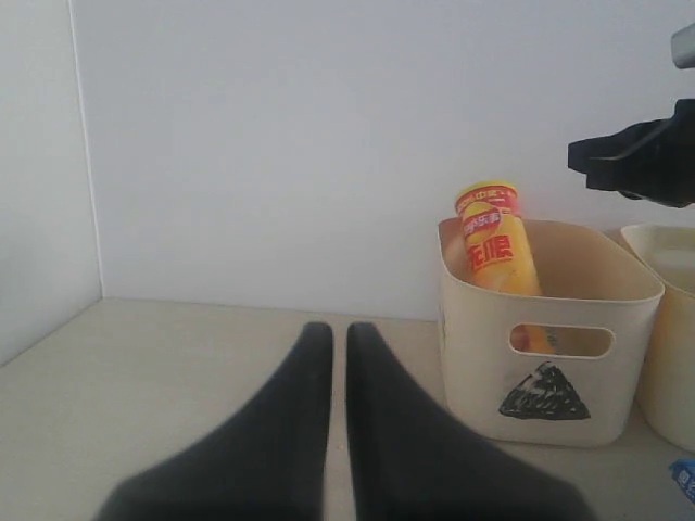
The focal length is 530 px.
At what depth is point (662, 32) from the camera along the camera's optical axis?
1.871ft

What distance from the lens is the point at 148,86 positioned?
0.68m

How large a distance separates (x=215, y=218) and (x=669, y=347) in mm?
536

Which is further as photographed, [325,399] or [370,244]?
[370,244]

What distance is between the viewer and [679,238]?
62.5cm

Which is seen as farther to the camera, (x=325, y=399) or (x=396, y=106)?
(x=396, y=106)

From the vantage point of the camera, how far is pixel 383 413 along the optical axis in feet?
0.26

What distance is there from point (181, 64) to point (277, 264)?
28.1cm

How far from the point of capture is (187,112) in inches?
26.83

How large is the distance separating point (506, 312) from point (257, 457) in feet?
1.26

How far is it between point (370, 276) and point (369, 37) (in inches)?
11.75

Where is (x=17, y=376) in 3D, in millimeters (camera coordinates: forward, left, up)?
(586, 356, -151)

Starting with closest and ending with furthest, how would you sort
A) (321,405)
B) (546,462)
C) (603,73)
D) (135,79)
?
(321,405) → (546,462) → (603,73) → (135,79)

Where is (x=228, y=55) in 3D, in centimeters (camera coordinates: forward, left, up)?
(65.0, 14.2, 21.9)

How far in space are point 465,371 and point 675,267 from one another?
330 mm

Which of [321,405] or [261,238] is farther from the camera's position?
[261,238]

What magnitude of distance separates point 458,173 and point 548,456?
329 mm

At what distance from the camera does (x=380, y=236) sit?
693 mm

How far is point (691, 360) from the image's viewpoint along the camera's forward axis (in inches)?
17.61

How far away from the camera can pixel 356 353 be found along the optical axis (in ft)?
0.33

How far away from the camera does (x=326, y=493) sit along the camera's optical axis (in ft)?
1.37

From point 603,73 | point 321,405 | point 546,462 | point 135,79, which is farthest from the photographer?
point 135,79

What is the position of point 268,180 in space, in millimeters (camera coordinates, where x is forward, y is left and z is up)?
(693, 100, 73)
